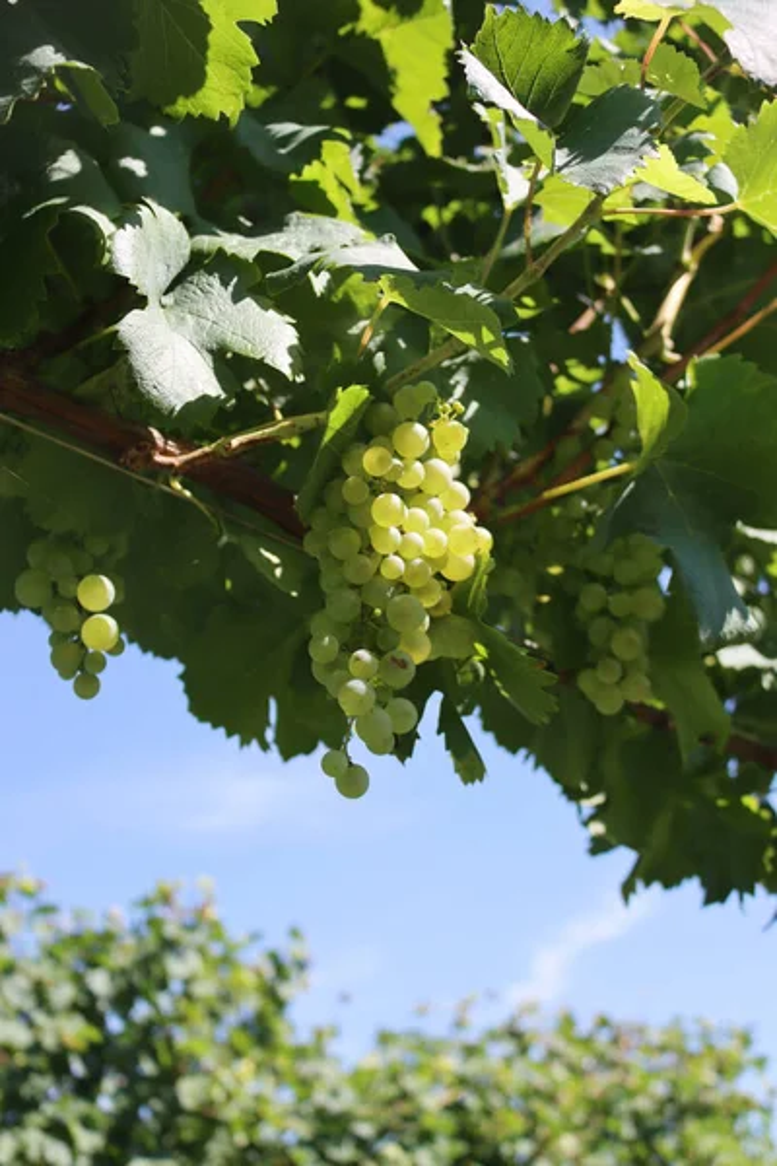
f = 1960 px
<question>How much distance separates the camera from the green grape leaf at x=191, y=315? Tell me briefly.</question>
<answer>Somewhere near 90 cm.</answer>
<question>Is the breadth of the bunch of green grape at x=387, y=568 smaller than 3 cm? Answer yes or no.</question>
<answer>No</answer>
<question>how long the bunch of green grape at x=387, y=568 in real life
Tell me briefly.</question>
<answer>Roughly 19 cm at its longest.</answer>
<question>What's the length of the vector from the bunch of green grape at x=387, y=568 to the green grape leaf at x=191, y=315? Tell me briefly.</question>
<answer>Estimated: 15 cm.</answer>
